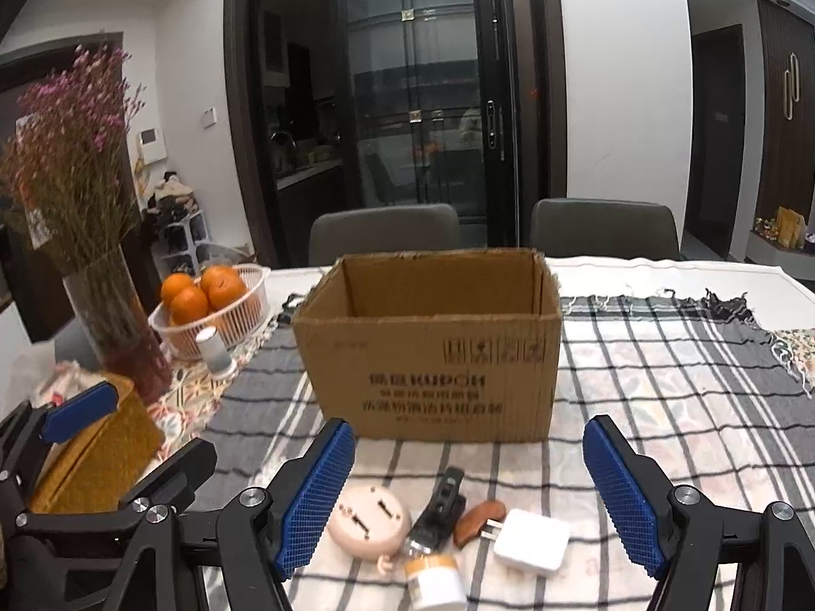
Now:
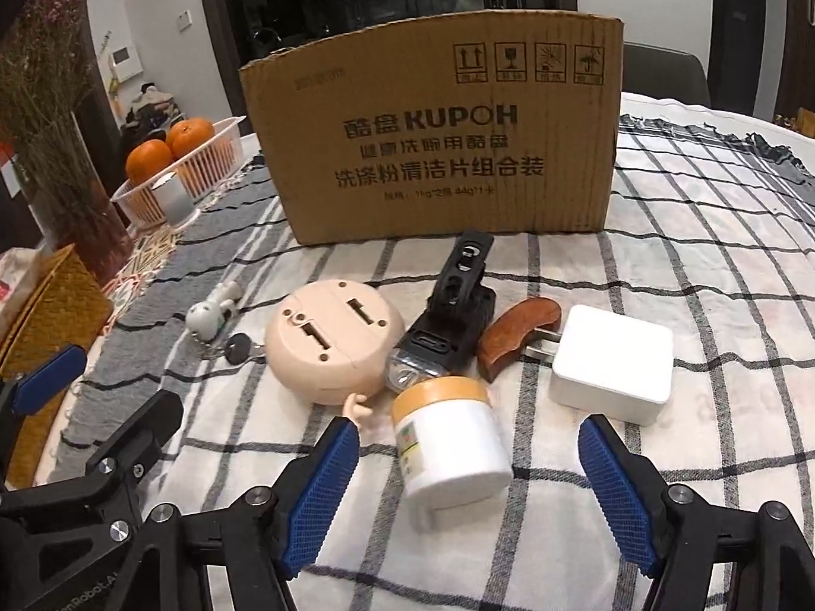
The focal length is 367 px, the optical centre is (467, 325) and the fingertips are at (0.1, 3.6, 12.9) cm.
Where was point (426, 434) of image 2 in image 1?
[423, 583]
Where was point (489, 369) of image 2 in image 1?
[459, 543]
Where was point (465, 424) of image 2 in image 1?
[444, 578]
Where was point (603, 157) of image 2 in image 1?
[544, 400]
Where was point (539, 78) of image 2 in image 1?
[500, 360]
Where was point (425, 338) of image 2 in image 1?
[423, 530]
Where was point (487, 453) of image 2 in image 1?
[454, 593]
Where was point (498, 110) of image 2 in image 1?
[472, 378]
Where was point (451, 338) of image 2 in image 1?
[438, 531]
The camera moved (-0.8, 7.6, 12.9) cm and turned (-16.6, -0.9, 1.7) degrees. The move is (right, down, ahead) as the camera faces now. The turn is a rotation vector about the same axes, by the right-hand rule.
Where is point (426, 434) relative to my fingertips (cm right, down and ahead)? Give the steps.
Match in image 1: (423, 583)
Lens distortion: too large to triangulate
Depth by eye ≈ 12.0 cm
Right of the camera = (x − centre x) × depth / focal length = (426 − 467) × 12.0 / 367 = -1.3 cm
Down from the camera = (y − centre y) × depth / focal length = (434 − 325) × 12.0 / 367 = 3.6 cm
Offset = (right, down, depth) − fingertips = (-1.3, 3.6, 12.0) − (0.1, 3.6, 12.9) = (-1.4, 0.0, -0.9) cm
Between the fingers? yes
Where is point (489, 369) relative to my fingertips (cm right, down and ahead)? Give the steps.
Match in image 1: (459, 543)
Lens distortion: too large to triangulate
Depth by eye ≈ 17.0 cm
Right of the camera = (x − centre x) × depth / focal length = (489 − 467) × 17.0 / 367 = 1.0 cm
Down from the camera = (y − centre y) × depth / focal length = (369 − 325) × 17.0 / 367 = 2.0 cm
Offset = (right, down, depth) − fingertips = (1.0, 2.0, 17.0) − (0.1, 3.6, 12.9) = (0.9, -1.6, 4.1) cm
Between the fingers? no
